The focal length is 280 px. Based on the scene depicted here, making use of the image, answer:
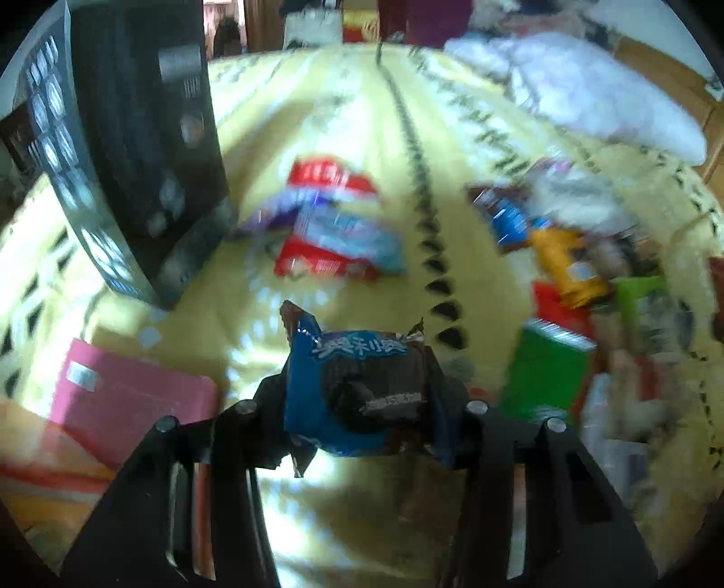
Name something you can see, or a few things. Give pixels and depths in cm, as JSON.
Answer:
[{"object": "yellow bedspread", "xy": [317, 136], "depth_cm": 28.9}, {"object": "blue cookie packet", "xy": [358, 389], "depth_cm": 8.6}]

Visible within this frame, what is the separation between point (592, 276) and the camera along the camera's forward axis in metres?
0.157

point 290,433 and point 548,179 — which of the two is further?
point 548,179

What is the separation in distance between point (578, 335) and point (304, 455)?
0.566 ft

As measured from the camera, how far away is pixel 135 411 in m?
0.107

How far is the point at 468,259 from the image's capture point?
196mm

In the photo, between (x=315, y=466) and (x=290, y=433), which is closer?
(x=290, y=433)

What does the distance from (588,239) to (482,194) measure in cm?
11.3

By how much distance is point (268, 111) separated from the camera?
1.117 ft

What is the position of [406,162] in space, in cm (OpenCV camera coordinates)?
(5.0, -13.2, 26.6)

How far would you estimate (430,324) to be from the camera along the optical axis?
166mm

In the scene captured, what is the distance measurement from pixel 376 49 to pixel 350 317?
101.3 cm

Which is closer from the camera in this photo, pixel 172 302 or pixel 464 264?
pixel 172 302

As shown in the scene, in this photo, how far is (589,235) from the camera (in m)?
0.182

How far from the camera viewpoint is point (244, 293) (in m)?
0.172

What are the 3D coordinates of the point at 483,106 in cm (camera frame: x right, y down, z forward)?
(24.0, -35.0, 41.1)

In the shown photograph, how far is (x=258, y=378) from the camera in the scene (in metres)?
0.144
